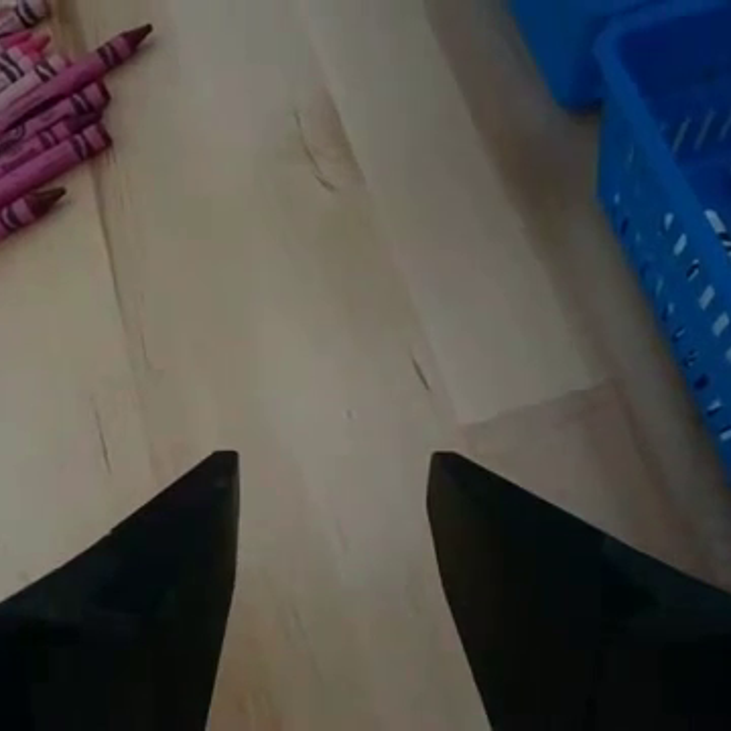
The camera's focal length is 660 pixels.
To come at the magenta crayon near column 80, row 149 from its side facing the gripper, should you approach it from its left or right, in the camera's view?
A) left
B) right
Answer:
B) right
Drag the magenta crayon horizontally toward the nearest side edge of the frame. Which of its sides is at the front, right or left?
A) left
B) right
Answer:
A) left
